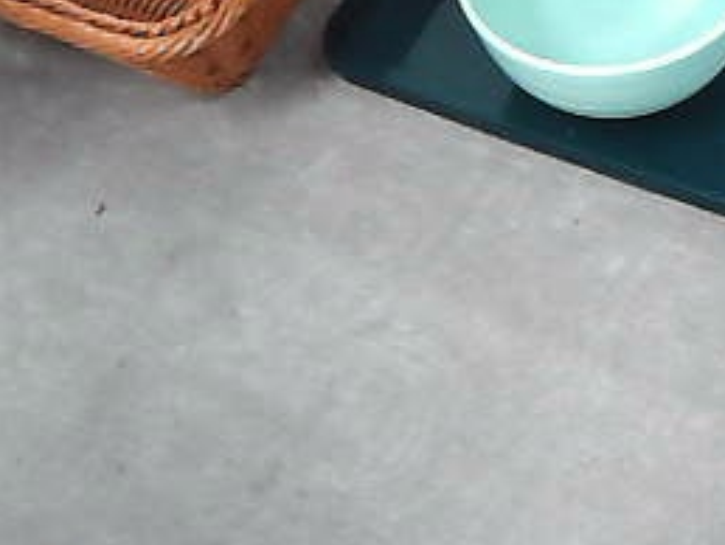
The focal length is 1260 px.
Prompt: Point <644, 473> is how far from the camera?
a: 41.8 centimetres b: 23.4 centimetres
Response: a

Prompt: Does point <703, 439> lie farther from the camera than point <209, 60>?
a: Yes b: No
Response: b

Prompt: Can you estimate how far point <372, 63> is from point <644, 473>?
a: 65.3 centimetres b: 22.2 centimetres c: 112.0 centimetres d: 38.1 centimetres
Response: b

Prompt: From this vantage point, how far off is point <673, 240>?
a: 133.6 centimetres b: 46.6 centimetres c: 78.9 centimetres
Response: b

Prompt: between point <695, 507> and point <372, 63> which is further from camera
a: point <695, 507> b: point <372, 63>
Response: b

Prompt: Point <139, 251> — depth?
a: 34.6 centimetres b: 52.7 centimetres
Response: b

